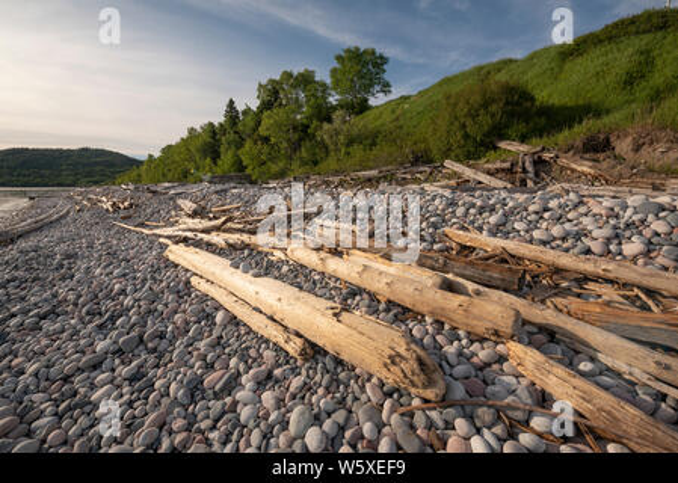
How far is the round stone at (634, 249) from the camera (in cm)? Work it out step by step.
Edge pixels: (621, 251), (647, 247)
Physical size ≈ 30.7 cm
Apparent size = √((647 − 621)² + (251 − 247)²) = 26 px
Focal length ≈ 270 px
Depth = focal length × physical size / apparent size = 270 × 30.7 / 26 = 318.8 cm
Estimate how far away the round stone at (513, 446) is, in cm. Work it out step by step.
Edge pixels: (501, 450), (527, 450)
Physical size ≈ 15.7 cm
Apparent size = 527 − 501 = 26 px
Depth = focal length × physical size / apparent size = 270 × 15.7 / 26 = 163.0 cm
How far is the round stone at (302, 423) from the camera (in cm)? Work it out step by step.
Edge pixels: (300, 405), (300, 437)
Physical size ≈ 23.7 cm
Apparent size = 437 − 405 = 32 px
Depth = focal length × physical size / apparent size = 270 × 23.7 / 32 = 200.0 cm
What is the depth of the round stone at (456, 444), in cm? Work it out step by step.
Edge pixels: (445, 445), (470, 445)
Physical size ≈ 15.2 cm
Apparent size = 470 − 445 = 25 px
Depth = focal length × physical size / apparent size = 270 × 15.2 / 25 = 164.2 cm
